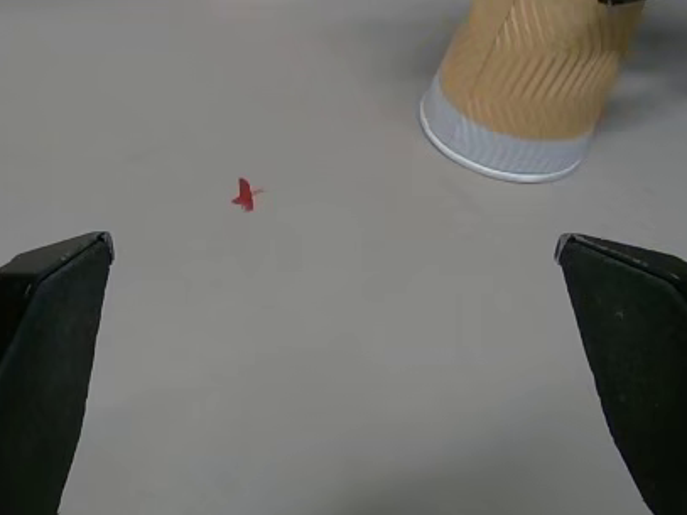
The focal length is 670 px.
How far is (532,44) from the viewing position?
23.4 cm

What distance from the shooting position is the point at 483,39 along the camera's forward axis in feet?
0.788

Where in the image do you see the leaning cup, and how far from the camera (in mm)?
(530, 63), 238 mm

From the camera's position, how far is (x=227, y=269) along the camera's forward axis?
7.87 inches

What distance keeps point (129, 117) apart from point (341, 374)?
0.128 m

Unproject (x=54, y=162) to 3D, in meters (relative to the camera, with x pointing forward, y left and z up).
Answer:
(0.216, 0.098, 0.032)

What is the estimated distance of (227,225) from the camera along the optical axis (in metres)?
0.212

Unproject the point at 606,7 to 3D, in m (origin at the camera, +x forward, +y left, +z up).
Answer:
(0.226, -0.087, 0.084)

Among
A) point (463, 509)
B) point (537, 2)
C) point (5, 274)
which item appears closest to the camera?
point (5, 274)

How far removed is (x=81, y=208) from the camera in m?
0.205

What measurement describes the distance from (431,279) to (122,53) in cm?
15.9

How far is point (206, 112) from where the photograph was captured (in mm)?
250

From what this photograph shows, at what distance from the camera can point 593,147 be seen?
276mm

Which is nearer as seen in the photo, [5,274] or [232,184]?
[5,274]

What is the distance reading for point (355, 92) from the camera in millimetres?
276

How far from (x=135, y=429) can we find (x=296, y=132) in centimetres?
13.2

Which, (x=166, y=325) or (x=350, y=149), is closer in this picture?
(x=166, y=325)

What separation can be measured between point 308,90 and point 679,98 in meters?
0.172
